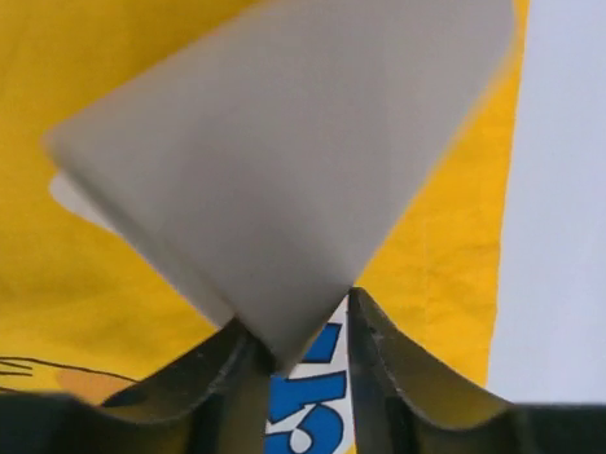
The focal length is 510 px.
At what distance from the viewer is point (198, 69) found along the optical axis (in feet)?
0.438

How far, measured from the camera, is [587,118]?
257mm

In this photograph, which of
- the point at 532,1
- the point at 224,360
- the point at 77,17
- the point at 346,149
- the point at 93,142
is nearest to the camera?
the point at 224,360

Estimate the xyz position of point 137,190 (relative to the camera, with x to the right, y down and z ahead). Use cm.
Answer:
(-3.8, -0.8, 11.8)

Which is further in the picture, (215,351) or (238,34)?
(238,34)

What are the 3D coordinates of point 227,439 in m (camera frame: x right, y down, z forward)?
(-0.010, 0.028, 0.067)

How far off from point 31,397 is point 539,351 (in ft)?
1.058

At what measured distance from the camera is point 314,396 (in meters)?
0.246

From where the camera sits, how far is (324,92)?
14.0 centimetres

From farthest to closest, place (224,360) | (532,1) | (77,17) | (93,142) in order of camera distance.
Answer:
(532,1) → (77,17) → (93,142) → (224,360)

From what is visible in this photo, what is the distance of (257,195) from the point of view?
0.127m

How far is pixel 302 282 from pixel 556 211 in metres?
0.199

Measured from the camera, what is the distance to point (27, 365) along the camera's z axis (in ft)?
0.625

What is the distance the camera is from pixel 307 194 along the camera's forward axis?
13.4 centimetres

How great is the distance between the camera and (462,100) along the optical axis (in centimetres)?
17.1

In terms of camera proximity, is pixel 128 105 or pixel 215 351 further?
pixel 128 105

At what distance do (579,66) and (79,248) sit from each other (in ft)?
0.792

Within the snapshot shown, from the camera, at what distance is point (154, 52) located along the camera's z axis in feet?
0.565

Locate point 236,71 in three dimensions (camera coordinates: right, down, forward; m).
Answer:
(-0.017, -0.041, 0.134)

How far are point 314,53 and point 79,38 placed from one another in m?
0.078

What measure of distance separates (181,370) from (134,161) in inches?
2.13

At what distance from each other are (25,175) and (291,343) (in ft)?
0.356

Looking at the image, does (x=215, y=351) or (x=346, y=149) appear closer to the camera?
(x=215, y=351)
